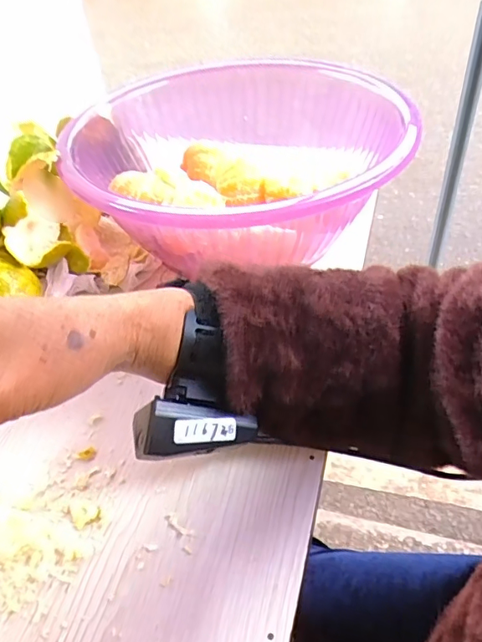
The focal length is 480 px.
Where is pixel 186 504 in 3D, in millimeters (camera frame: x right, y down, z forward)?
(-35, 116, 305)

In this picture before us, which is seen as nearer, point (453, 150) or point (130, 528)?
point (130, 528)

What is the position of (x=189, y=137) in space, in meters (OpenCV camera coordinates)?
(-0.063, -0.226, 0.596)

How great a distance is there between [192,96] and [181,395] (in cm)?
40.2

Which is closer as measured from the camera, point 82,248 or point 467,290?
point 467,290

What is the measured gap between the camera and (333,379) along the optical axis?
0.962 ft

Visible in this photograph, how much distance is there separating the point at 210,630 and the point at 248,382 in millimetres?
133

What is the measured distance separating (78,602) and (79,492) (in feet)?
0.215

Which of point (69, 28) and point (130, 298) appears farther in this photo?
point (69, 28)

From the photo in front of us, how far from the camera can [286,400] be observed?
11.11 inches

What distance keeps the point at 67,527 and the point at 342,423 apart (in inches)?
7.22

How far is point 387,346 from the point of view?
0.295 meters

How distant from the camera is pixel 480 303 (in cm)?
27.6

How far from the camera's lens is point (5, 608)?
0.894 ft

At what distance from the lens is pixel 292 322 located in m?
0.283

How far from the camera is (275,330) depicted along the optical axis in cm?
27.4

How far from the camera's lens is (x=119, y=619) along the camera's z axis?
0.264m

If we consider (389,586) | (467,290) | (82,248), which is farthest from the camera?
(389,586)

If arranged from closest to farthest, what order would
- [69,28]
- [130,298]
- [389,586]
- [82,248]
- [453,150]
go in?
[130,298] < [82,248] < [389,586] < [69,28] < [453,150]

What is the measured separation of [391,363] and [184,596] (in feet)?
0.588

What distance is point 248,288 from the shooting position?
0.902 feet

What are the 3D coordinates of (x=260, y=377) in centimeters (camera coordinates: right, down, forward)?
(1.1, 3.1, 27.0)

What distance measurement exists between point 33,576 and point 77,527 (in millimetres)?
33
